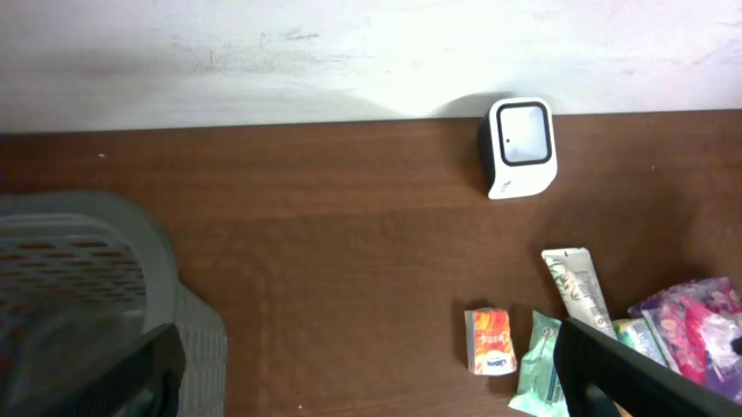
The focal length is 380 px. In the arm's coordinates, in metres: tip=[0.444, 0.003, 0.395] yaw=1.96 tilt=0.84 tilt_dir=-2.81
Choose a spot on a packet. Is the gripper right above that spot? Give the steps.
Packet: at (490, 352)
Going straight down, the gripper lands at: (348, 354)
Offset right in the image ≈ 0.174 m
Offset up in the image ≈ 0.002 m
Image right, in the arm's axes = (cos(yaw), sin(yaw)) = (cos(1.96), sin(1.96)) = (-0.379, 0.925)
Image up, in the arm's axes = (-sin(yaw), cos(yaw)) = (-0.925, -0.379)
Move = offset right · image right + offset up · image up = 0.174 · (-0.379, 0.925) + 0.002 · (-0.925, -0.379) = (-0.068, 0.160) m
New position = tip + move = (0.444, 0.003) + (-0.068, 0.160) = (0.376, 0.163) m
Length of the move = √((-0.068)² + 0.160²) = 0.174 m
Lined up (within 0.02 m)? 0.174 ≥ 0.02, so no
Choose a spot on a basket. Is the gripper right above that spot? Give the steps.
Basket: at (91, 289)
Going straight down, the gripper lands at: (348, 354)
Offset right in the image ≈ -0.267 m
Offset up in the image ≈ 0.060 m
Image right, in the arm's axes = (cos(yaw), sin(yaw)) = (cos(1.96), sin(1.96)) = (-0.379, 0.925)
Image up, in the arm's axes = (-sin(yaw), cos(yaw)) = (-0.925, -0.379)
Move = offset right · image right + offset up · image up = -0.267 · (-0.379, 0.925) + 0.060 · (-0.925, -0.379) = (0.046, -0.270) m
New position = tip + move = (0.444, 0.003) + (0.046, -0.270) = (0.490, -0.267) m
Length of the move = √(0.046² + (-0.270)²) = 0.274 m
Lined up (within 0.02 m)? 0.274 ≥ 0.02, so no
